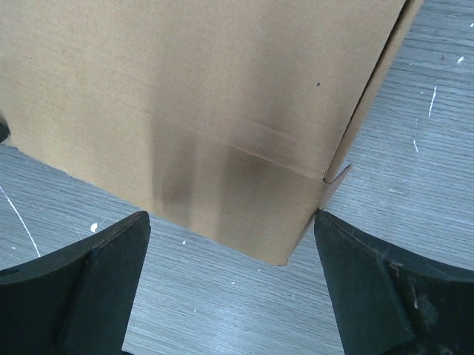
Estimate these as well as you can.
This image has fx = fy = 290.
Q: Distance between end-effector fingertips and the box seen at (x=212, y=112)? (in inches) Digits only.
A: 2.1
